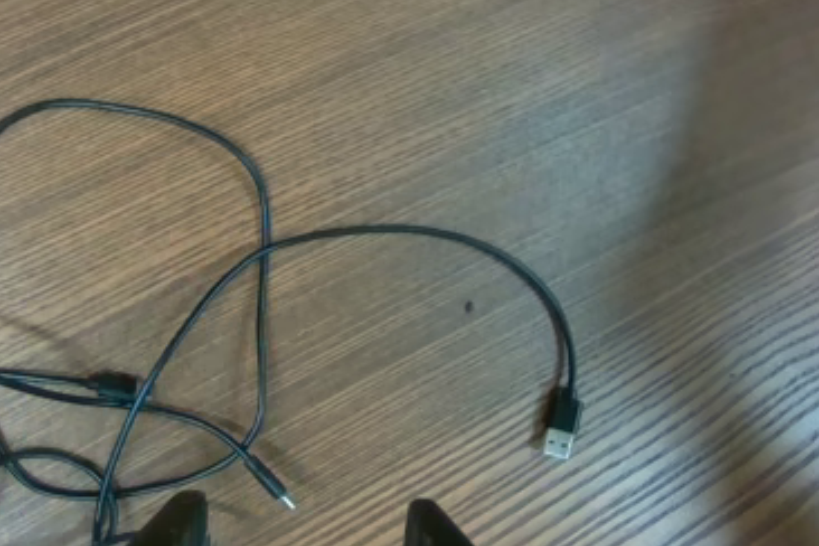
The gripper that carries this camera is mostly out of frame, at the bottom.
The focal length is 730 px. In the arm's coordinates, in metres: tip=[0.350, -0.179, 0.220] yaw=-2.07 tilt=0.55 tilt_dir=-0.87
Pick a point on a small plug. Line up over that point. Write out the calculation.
Small plug: at (565, 410)
Going straight down, the gripper lands at: (197, 378)
Offset right in the picture ≈ 0.179 m
Offset up in the picture ≈ -0.019 m
Picture right, in the arm's axes = (cos(yaw), sin(yaw)) = (cos(-2.07), sin(-2.07)) = (-0.479, -0.878)
Picture up, in the arm's axes = (-sin(yaw), cos(yaw)) = (0.878, -0.479)
Move = offset right × picture right + offset up × picture up = 0.179 × (-0.479, -0.878) + (-0.019) × (0.878, -0.479) = (-0.102, -0.148) m
Target = tip + move = (0.350, -0.179) + (-0.102, -0.148) = (0.248, -0.327) m
Length of the move = √((-0.102)² + (-0.148)²) = 0.180 m
Lined up to begin with (within 0.02 m)? 0.180 ≥ 0.02, so no
